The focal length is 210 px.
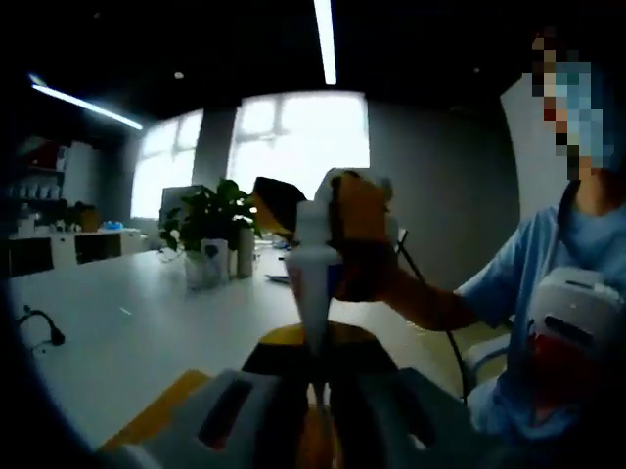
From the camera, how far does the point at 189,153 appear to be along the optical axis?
2458 millimetres

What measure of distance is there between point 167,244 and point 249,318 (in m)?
0.58

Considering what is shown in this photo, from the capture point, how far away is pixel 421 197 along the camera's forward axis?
2172 millimetres

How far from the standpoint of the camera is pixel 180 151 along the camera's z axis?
97.45 inches

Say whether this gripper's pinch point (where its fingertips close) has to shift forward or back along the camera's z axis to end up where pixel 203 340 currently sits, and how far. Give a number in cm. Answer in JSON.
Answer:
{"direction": "forward", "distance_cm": 14.2}

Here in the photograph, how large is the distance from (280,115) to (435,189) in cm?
217.6

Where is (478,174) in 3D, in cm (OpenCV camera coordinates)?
(211.5, -77.3, 202.8)

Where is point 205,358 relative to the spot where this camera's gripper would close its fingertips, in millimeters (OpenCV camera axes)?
(-163, 132, 99)

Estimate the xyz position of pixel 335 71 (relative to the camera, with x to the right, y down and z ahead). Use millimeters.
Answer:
(169, -1739, 1707)

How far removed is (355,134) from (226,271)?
7.464ft

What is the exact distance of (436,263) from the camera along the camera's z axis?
7.161 feet

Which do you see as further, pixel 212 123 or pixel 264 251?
pixel 212 123

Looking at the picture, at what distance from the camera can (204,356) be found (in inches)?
8.95

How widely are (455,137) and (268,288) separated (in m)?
2.84

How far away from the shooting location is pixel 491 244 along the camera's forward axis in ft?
6.71

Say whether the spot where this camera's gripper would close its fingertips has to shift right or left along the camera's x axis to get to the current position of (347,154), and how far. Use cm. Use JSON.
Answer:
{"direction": "right", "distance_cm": 34.1}

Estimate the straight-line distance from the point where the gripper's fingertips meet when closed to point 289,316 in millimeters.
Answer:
321

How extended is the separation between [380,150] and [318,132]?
2.616ft

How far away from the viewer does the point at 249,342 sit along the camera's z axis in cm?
29.0

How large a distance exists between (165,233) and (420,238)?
2367 millimetres

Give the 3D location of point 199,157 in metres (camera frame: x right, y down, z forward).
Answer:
(-1.723, -1.073, 2.428)

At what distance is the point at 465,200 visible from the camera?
208.7cm

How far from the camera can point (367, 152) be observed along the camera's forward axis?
2.28m

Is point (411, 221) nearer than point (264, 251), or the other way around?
point (264, 251)

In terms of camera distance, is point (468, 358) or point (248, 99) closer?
point (468, 358)

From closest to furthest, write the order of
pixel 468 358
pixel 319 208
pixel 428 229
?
pixel 319 208 → pixel 468 358 → pixel 428 229

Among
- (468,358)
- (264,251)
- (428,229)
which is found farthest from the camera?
(428,229)
